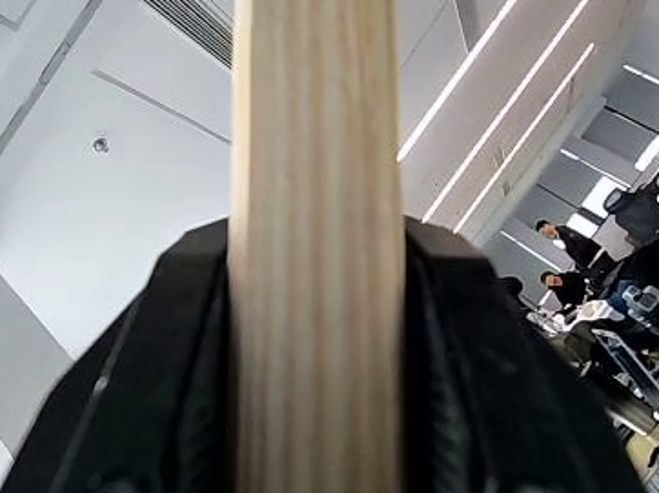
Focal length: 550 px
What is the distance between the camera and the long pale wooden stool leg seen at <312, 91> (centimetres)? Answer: Roughly 7.3cm from the viewpoint.
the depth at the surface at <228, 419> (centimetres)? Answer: It's roughly 6.8cm from the lens.
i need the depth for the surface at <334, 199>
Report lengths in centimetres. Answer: Looks like 7.1cm.
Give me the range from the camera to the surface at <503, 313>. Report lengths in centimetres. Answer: About 6.3cm from the camera.
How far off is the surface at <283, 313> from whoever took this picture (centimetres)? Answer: Looks like 6.9cm.
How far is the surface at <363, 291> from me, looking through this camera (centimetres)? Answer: It's about 7.0cm away.
